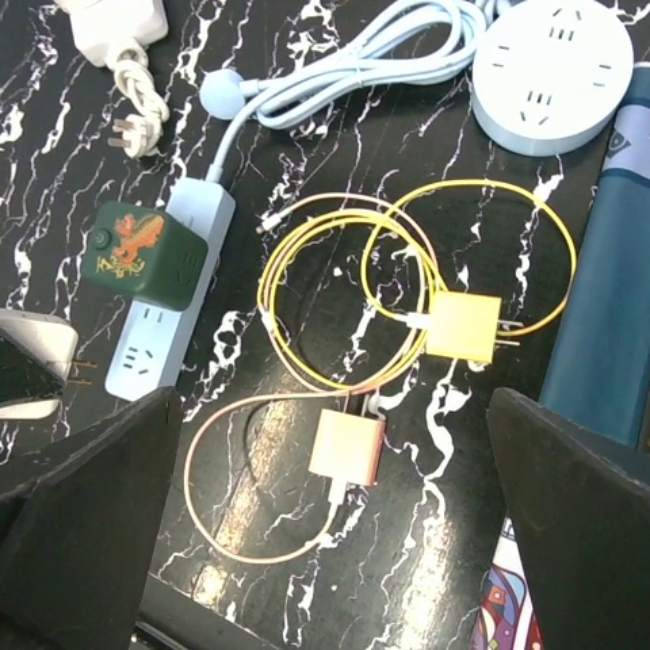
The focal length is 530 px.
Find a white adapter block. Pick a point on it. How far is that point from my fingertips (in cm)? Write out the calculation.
Where the fingertips would meet: pixel (333, 400), depth ~ 14.9 cm
White adapter block: pixel (553, 68), depth ~ 34.7 cm
Forward = object depth - fingertip depth = 34.7 - 14.9 = 19.8 cm
Right of the fingertips ~ 14.3 cm
Down from the fingertips ~ -19.3 cm
Straight-line distance = sqrt(forward**2 + right**2 + down**2) = sqrt(19.8**2 + 14.3**2 + (-19.3)**2) = 31.1 cm
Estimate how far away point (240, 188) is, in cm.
42.5
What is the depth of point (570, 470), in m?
0.10
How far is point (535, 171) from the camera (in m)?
0.37
